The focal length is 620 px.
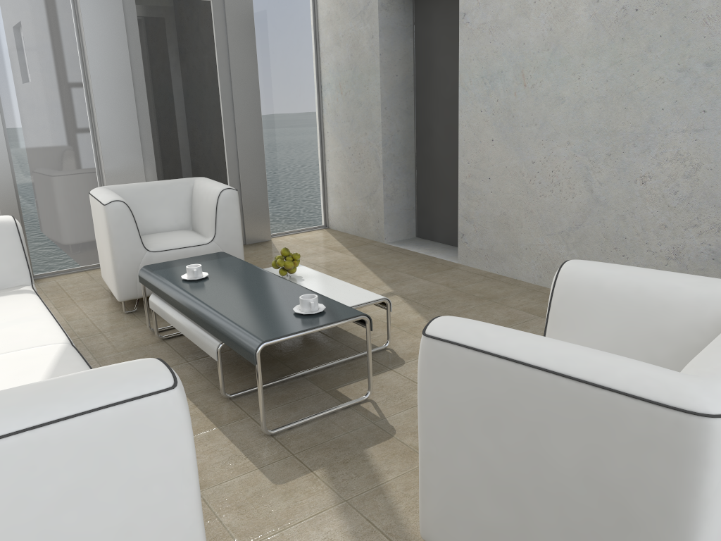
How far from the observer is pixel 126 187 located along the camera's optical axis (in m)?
4.21

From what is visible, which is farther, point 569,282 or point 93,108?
point 93,108

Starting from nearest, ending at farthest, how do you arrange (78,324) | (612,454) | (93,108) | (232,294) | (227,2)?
(612,454)
(232,294)
(78,324)
(93,108)
(227,2)

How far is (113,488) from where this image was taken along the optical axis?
1.24 metres

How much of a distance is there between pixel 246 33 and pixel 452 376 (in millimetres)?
4431

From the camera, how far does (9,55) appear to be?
14.2 ft

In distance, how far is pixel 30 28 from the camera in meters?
4.35

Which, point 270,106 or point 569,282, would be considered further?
point 270,106

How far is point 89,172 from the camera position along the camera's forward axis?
476 cm

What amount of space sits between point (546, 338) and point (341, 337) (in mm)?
2029

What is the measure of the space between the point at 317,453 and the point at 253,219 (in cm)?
353

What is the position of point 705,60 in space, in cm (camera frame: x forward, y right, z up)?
(298, 164, 100)

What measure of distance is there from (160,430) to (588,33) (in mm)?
3188

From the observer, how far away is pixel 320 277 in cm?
345

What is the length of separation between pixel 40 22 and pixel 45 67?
12.1 inches

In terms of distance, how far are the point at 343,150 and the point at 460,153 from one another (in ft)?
4.87

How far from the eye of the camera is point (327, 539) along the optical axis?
1810 millimetres

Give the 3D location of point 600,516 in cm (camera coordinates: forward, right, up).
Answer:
(126, 49, -50)

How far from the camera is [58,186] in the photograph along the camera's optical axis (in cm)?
466

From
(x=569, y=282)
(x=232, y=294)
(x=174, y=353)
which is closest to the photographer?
(x=569, y=282)

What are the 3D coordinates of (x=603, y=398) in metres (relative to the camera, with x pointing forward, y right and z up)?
(1.20, 0.47, -0.25)

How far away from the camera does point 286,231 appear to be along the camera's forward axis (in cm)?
586
